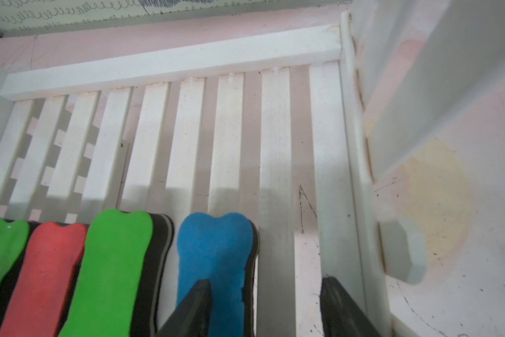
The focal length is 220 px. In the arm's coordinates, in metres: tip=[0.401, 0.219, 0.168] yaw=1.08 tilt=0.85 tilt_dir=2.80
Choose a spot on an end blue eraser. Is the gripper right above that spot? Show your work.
End blue eraser: pixel (212, 244)
Where the gripper would land: (270, 286)
Gap right in the picture ~ -0.024 m
Gap up in the picture ~ 0.017 m
Picture right, in the arm's axes = (cos(yaw), sin(yaw)) = (cos(1.08), sin(1.08)) = (0.471, 0.882)
Picture up, in the arm's axes = (-sin(yaw), cos(yaw)) = (-0.882, 0.471)
Move = gap right * picture right + gap up * picture up = -0.024 * (0.471, 0.882) + 0.017 * (-0.882, 0.471) = (-0.026, -0.013) m
New position = tip + move = (0.401, 0.219) + (-0.026, -0.013) = (0.375, 0.206) m
Distance to move = sqrt((-0.026)**2 + (-0.013)**2) = 0.029 m
Lined up (within 0.02 m)? 0.029 >= 0.02, so no
